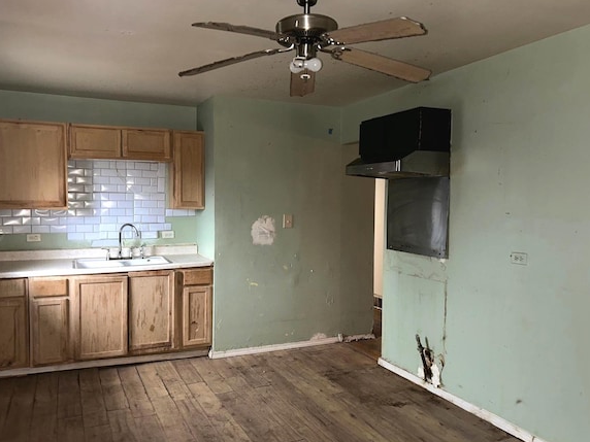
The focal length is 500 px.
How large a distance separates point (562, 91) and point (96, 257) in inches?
154

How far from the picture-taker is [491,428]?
3.17 meters

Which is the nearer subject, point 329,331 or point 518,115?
point 518,115

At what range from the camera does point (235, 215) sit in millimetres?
4559

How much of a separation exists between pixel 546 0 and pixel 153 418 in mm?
3224

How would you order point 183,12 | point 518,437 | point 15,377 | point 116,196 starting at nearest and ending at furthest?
point 183,12 → point 518,437 → point 15,377 → point 116,196

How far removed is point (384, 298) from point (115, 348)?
2300 millimetres

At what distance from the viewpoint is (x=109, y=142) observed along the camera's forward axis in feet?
14.2

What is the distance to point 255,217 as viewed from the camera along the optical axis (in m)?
4.63

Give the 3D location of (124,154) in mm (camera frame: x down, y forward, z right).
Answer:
(-581, 4369, -1481)

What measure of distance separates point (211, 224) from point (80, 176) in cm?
126

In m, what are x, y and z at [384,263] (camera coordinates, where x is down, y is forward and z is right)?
(0.36, 4.29, 0.76)

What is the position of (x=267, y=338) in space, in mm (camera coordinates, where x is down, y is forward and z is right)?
(1103, 4708, -256)

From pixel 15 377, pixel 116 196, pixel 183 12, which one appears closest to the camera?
pixel 183 12

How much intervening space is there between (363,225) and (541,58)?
249cm

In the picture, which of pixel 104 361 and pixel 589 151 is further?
pixel 104 361

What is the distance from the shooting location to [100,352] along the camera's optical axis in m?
4.14

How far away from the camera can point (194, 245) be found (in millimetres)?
5051

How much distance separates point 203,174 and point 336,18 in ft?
7.99

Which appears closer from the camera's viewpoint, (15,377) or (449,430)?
(449,430)

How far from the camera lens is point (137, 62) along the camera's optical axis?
339 cm

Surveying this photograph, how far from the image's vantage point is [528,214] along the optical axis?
2.99m

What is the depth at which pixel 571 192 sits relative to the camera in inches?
108
